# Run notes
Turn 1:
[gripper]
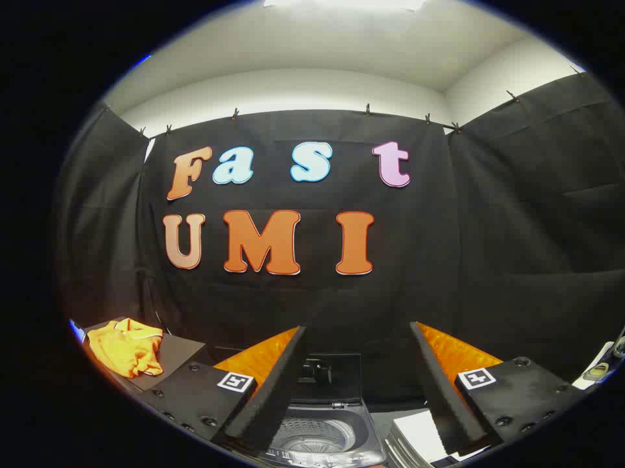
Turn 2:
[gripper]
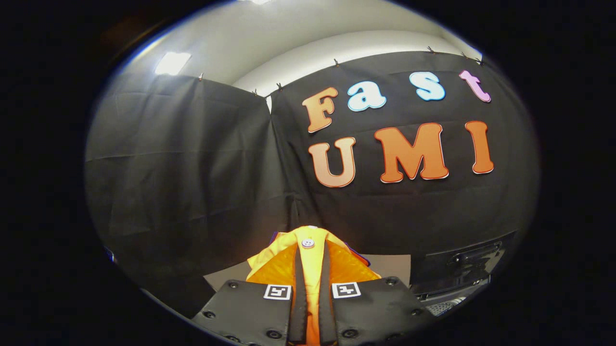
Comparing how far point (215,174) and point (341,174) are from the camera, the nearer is point (215,174).
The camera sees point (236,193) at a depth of 77 cm.
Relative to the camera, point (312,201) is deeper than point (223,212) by 44 cm.
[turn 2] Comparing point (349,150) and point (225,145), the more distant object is point (349,150).
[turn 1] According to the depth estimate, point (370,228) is 96 cm from the camera.
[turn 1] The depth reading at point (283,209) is 99 cm.
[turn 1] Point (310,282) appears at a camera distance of 95 cm.
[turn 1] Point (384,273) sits 94 cm from the camera.
